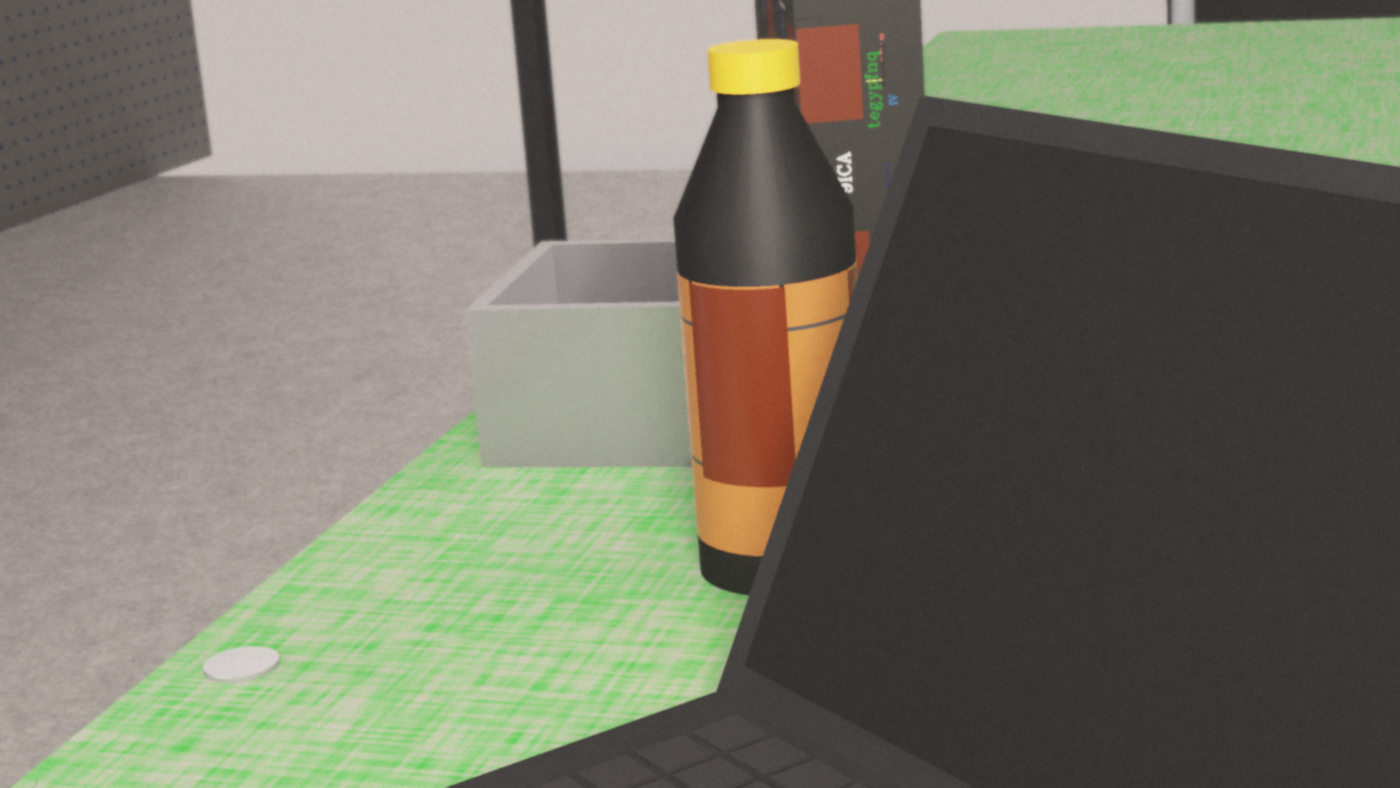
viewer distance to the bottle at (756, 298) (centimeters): 72.3
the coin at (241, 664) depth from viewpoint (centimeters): 72.7
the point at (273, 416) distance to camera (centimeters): 382.6
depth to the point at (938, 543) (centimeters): 60.1
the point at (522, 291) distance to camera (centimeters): 94.4
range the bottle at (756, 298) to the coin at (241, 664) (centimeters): 20.8
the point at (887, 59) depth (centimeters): 99.4
